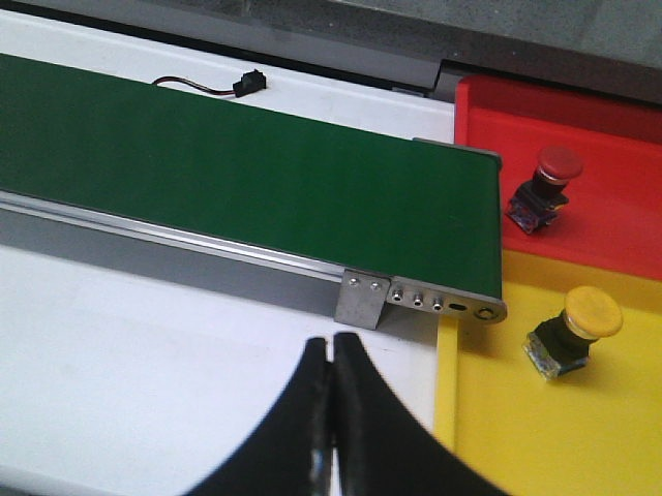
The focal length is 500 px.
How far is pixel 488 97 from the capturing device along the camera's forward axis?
57.6 centimetres

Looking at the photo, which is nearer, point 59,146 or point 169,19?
point 59,146

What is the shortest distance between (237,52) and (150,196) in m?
0.316

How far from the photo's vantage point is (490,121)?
0.578m

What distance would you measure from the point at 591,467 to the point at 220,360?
0.265 meters

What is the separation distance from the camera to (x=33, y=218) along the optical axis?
0.434 m

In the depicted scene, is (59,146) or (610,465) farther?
(59,146)

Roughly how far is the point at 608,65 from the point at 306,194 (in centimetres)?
34.9

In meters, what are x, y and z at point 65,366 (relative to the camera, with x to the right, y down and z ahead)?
(-0.188, 0.091, 0.359)

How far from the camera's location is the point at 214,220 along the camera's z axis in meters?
0.363

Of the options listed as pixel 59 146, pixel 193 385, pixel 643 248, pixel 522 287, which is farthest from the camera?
pixel 643 248

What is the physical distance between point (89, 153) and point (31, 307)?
0.407 feet

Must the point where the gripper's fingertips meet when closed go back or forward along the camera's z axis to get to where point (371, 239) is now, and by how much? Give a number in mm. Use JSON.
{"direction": "forward", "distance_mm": 249}

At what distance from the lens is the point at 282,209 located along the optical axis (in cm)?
37.6

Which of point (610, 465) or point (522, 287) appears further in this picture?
point (522, 287)

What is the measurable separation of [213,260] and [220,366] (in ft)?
0.314

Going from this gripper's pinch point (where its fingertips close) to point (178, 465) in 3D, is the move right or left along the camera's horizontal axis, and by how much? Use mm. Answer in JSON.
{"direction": "left", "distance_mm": 100}

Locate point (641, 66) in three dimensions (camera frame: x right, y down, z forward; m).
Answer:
(0.304, -0.169, 0.505)

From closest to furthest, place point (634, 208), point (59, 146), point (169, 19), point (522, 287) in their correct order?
point (59, 146) → point (522, 287) → point (634, 208) → point (169, 19)

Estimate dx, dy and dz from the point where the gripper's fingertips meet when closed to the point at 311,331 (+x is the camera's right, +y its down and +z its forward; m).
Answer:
(-0.018, 0.042, 0.278)

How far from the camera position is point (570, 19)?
0.551 m

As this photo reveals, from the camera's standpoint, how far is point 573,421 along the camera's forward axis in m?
0.362

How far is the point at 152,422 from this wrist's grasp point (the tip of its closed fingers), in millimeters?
270

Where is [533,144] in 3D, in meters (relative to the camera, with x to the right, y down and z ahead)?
(0.219, -0.102, 0.559)

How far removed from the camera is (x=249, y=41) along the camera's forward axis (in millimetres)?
607

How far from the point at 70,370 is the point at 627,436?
393 millimetres

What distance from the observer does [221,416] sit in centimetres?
34.7
